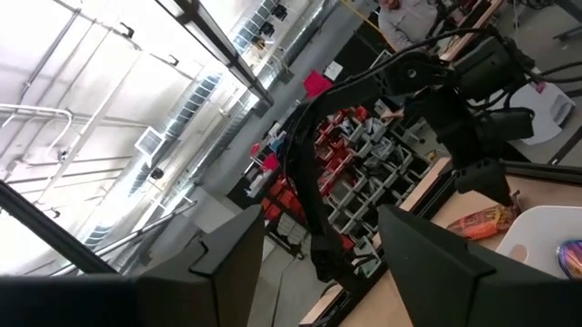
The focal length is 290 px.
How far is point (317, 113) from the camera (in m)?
0.503
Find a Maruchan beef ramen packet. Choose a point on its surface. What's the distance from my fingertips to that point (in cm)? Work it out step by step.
Where the fingertips would meet: pixel (321, 215), depth ~ 10.9 cm
Maruchan beef ramen packet: pixel (489, 222), depth ~ 45.2 cm
Ahead = object depth - fingertip depth = 45.2 - 10.9 = 34.3 cm
Right of the fingertips ~ 29.6 cm
Down from the fingertips ~ 7.0 cm
Straight-line distance = sqrt(ahead**2 + right**2 + down**2) = sqrt(34.3**2 + 29.6**2 + 7.0**2) = 45.8 cm
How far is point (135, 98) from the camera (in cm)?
343.2
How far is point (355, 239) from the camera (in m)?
2.267
